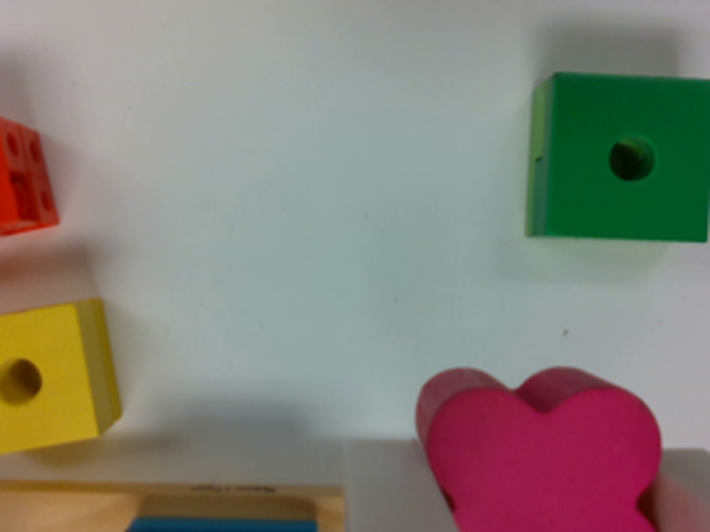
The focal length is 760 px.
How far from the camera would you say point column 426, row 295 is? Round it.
Approximately 31 centimetres.
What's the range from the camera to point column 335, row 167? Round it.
Approximately 31 centimetres.
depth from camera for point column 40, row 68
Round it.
Approximately 30 centimetres.
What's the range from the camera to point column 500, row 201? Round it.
Approximately 31 centimetres.
